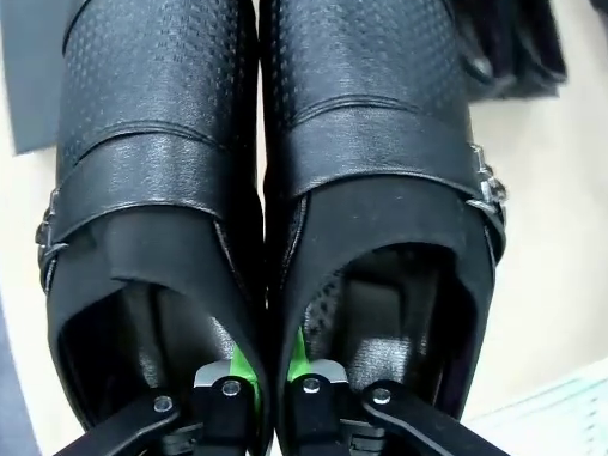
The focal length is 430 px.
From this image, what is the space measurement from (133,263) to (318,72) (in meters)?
0.076

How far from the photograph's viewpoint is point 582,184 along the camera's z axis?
51.0cm

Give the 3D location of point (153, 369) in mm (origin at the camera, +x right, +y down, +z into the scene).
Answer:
(-49, 47, 133)

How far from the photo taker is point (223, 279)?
0.347 ft

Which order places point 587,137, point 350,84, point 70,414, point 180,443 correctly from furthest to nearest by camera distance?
point 587,137 > point 70,414 > point 350,84 > point 180,443

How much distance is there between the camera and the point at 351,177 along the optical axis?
0.354 feet

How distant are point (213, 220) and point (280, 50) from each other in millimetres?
64

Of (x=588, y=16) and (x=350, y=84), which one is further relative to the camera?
(x=588, y=16)

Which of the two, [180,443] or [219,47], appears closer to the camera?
[180,443]

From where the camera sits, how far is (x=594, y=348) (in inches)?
19.81

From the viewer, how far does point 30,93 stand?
368 mm

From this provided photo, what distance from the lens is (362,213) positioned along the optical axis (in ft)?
0.339

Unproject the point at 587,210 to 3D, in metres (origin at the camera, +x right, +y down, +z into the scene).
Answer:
(0.390, -0.022, 0.509)

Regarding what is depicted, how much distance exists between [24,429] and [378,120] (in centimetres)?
169.1

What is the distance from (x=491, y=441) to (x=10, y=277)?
0.757 meters

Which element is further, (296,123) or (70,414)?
(70,414)

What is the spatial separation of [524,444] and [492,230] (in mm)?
722

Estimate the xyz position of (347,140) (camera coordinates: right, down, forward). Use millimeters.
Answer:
(12, -23, 112)

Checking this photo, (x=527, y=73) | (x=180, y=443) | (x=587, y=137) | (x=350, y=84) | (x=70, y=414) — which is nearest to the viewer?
(x=180, y=443)

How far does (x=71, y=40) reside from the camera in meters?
0.127

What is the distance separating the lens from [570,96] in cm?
51.4

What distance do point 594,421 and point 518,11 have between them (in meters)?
0.744

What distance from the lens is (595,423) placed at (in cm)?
64.4
